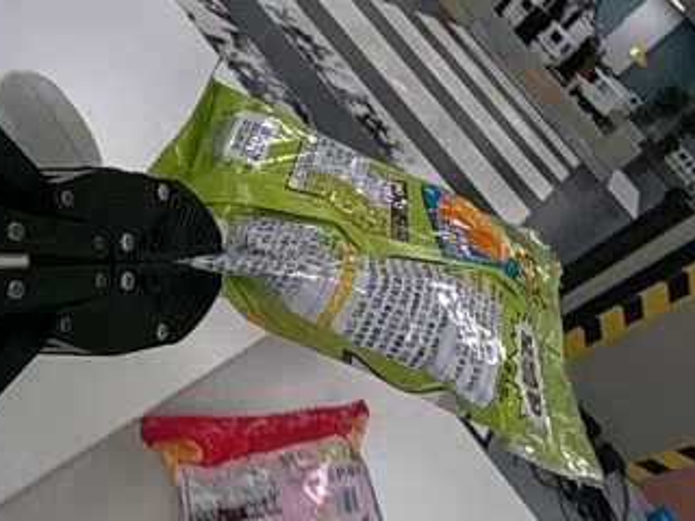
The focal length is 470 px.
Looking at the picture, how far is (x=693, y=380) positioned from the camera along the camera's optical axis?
70.36 inches

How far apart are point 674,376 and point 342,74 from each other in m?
2.198

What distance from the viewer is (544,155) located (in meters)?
4.585

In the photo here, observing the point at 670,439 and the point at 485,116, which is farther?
the point at 485,116

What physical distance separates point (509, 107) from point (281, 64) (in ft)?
10.788

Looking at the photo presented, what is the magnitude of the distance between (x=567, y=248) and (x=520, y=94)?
2.997 metres

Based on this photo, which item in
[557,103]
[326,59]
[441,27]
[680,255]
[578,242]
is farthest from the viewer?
[557,103]

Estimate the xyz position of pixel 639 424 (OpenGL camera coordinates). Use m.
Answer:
(1.246, -0.701, -1.948)

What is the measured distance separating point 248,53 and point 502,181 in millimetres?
2010

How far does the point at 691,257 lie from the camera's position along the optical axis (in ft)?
3.466

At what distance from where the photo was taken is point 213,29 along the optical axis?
6.901 feet

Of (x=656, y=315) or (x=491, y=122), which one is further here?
(x=491, y=122)

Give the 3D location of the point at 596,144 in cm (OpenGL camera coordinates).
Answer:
(325.9, 152.4, -601.3)

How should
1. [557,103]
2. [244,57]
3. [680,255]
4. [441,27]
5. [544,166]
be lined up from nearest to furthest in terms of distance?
[680,255] < [244,57] < [544,166] < [441,27] < [557,103]

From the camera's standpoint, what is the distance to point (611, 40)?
36.542 ft

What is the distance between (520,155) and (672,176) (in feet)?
31.902

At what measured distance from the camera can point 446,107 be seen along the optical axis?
3.516m

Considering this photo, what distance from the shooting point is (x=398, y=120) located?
281.1 centimetres

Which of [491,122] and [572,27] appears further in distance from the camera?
[572,27]

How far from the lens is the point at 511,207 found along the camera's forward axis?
3.154 meters

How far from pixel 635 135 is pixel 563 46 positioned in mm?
2053

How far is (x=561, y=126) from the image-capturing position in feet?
19.359

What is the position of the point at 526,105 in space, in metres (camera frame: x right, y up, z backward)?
(2.103, 1.824, -5.425)
